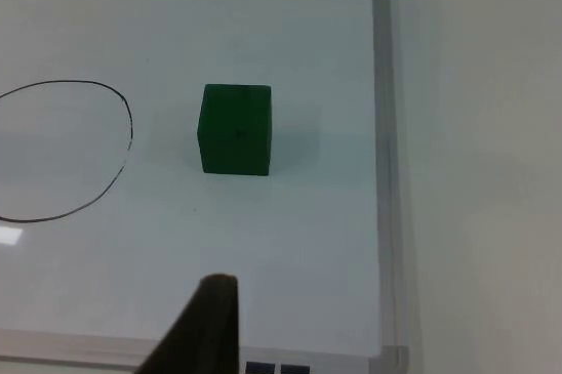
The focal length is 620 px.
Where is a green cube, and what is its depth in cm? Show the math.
Pixel: (236, 129)
Edges: (234, 85), (234, 174)
Size in pixels = 174 - 85 = 89 px
Physical size: about 6.6 cm
Distance from the camera = focal length * physical size / size in pixels = 620 * 6.6 / 89 = 46.0 cm
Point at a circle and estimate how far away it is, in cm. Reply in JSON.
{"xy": [43, 149], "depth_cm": 49.2}
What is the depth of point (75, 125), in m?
0.51
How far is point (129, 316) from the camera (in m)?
0.40
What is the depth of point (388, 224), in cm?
43.3
